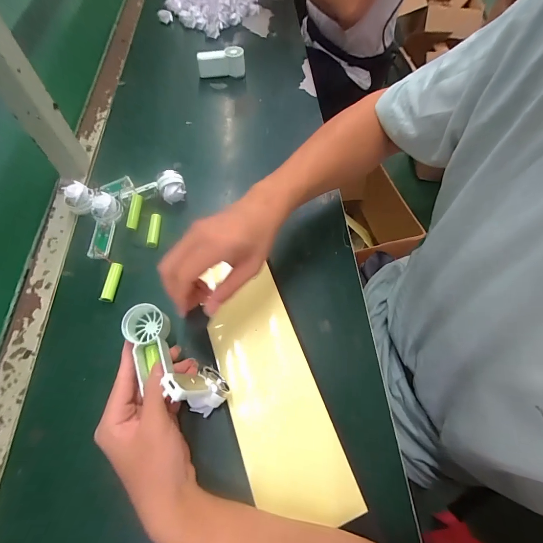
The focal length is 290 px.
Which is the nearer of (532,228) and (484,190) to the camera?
(532,228)

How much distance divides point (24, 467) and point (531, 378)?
0.46m

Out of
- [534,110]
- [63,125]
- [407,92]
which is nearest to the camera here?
[534,110]

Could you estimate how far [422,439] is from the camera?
0.40 metres

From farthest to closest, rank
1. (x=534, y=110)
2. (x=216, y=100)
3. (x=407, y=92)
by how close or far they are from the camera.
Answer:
(x=216, y=100), (x=407, y=92), (x=534, y=110)

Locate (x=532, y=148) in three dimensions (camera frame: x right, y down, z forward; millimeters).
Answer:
(189, -89, 212)

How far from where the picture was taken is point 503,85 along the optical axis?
22.2 cm

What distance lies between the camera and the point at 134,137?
49.1cm

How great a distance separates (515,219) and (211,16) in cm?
75.6

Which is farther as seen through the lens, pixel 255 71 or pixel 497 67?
pixel 255 71

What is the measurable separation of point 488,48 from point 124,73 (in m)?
0.62

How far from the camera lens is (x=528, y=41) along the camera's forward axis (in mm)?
204

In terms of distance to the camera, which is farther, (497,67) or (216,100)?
(216,100)

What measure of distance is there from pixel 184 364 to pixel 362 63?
92.3cm

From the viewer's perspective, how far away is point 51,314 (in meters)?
0.36

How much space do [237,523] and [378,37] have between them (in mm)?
1151

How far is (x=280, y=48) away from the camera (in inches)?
25.09

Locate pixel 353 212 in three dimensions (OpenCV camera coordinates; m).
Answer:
(0.316, -0.226, 1.127)

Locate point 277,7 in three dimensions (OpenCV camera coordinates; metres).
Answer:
(0.016, -0.670, 0.747)

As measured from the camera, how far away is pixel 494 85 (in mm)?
228

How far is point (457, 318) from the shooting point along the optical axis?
0.987 ft

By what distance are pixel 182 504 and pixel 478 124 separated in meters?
0.39

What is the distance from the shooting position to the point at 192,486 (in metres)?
0.26
